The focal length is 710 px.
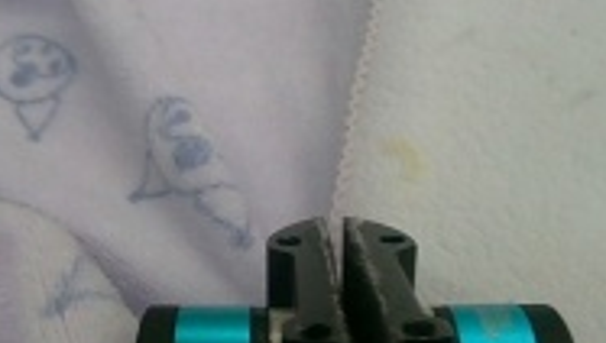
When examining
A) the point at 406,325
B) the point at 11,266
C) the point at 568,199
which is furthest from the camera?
the point at 568,199

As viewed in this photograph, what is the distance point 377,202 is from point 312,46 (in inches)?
1.33

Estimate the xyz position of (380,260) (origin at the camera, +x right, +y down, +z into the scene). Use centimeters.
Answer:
(1.0, 1.1, 8.9)

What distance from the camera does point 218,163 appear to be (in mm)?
115

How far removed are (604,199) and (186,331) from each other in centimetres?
8.4

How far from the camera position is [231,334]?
0.08 m

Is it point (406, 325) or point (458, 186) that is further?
point (458, 186)

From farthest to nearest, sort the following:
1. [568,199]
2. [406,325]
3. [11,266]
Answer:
[568,199], [11,266], [406,325]

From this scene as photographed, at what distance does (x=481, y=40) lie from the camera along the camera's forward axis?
150mm

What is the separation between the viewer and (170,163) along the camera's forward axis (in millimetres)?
116

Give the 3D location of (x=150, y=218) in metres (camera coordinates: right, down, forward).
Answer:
(-0.025, 0.008, 0.113)

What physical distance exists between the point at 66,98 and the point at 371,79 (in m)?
0.06

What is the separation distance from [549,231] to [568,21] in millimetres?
50

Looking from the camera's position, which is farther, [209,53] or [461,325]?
[209,53]

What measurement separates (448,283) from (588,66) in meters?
0.06

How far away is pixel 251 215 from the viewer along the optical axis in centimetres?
11.1

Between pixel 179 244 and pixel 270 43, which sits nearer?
pixel 179 244

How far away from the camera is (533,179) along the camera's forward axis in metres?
0.13

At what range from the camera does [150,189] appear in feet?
0.38

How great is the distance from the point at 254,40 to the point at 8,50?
0.163ft

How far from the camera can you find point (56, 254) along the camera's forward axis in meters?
0.10

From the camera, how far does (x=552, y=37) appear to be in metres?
0.15

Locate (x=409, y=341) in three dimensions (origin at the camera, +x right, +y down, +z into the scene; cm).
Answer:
(1.1, 1.8, 7.3)
